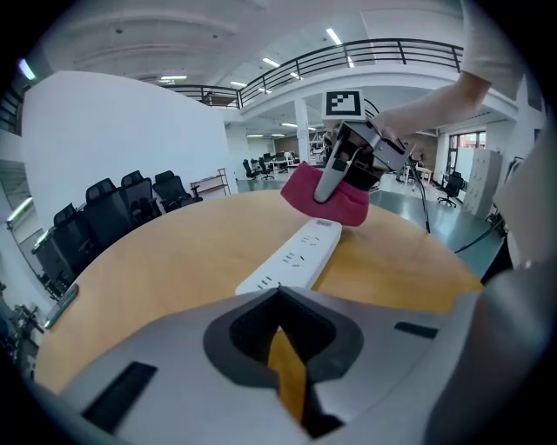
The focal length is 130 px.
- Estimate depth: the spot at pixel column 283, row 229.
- 30.2 centimeters
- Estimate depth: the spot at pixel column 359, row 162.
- 18.6 centimeters
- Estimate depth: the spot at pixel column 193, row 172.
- 255.3 centimeters
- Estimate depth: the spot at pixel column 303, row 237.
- 17.4 centimeters
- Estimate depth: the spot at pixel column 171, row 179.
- 210.3 centimeters
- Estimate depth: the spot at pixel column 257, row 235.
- 29.3 centimeters
